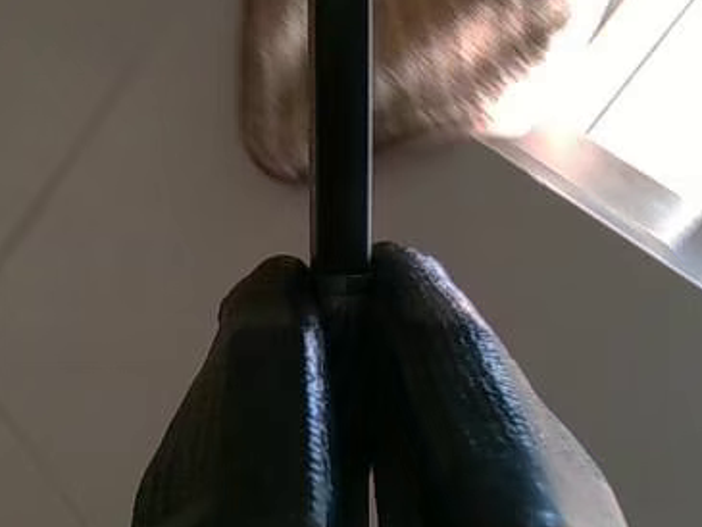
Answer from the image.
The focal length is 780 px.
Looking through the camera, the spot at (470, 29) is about 31.7 centimeters away.
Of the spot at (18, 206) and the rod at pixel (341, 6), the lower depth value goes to the rod at pixel (341, 6).
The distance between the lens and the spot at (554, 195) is 29.3 centimeters.
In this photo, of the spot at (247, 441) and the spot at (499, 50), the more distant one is the spot at (499, 50).
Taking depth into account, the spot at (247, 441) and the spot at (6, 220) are 38.1 centimeters apart.
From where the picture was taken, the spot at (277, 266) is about 9.3 centimeters away.
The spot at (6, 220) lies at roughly 39.9 centimeters from the camera.
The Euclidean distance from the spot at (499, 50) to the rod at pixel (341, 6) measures 24.4 centimeters.
